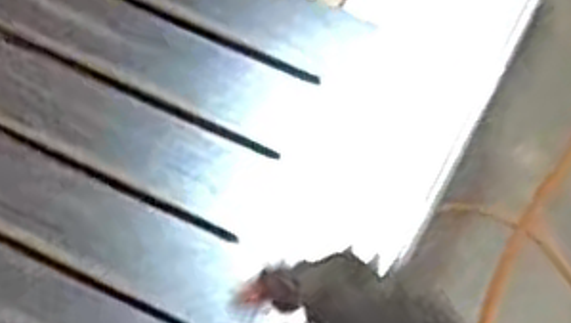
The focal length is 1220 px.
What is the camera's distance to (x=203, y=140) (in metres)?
0.706

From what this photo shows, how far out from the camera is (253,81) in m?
0.729

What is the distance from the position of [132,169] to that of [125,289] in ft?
0.257

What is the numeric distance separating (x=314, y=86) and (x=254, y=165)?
0.209 ft

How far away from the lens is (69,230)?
661mm

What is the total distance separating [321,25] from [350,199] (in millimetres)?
123

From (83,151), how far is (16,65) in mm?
73

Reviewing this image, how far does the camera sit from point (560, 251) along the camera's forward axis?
1.748 m

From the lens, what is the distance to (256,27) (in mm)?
744

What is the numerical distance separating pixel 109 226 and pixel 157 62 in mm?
117

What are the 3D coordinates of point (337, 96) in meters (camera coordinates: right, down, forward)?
(0.030, -0.039, 0.725)

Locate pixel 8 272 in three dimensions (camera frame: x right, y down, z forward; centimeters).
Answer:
(-14.7, 5.9, 64.2)

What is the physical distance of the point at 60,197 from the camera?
2.195ft

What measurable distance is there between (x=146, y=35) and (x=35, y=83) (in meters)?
0.074

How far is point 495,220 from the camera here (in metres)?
1.768

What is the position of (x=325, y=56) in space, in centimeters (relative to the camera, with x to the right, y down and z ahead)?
(2.4, -6.4, 73.7)

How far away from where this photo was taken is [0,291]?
63.5cm

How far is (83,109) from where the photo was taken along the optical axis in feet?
2.308
